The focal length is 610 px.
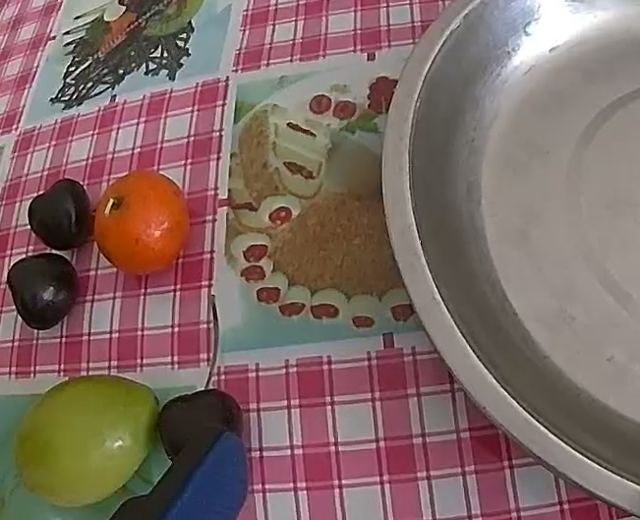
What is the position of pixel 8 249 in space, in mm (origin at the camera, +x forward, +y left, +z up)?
(244, 141, 5)

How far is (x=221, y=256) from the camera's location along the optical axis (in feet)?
0.704

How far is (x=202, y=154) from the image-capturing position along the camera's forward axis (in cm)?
23.4

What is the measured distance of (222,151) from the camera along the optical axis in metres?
0.232

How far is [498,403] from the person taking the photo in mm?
139

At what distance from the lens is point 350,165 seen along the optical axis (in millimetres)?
216

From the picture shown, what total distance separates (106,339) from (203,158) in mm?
78

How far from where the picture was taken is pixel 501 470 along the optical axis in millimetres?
162

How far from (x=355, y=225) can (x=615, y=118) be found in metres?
0.103

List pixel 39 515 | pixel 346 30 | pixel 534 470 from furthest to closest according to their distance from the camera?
pixel 346 30 > pixel 39 515 > pixel 534 470

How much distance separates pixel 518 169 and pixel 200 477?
0.497 ft

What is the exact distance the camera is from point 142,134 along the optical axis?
0.810 feet

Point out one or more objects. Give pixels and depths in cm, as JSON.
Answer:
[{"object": "round green fruit", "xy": [85, 440], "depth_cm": 16.7}]

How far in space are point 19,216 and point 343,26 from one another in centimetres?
16.6

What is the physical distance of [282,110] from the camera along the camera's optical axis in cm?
23.3

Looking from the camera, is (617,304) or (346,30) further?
(346,30)

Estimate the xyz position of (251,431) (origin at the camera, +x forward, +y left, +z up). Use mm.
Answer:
(186, 24, -53)

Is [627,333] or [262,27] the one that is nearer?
[627,333]
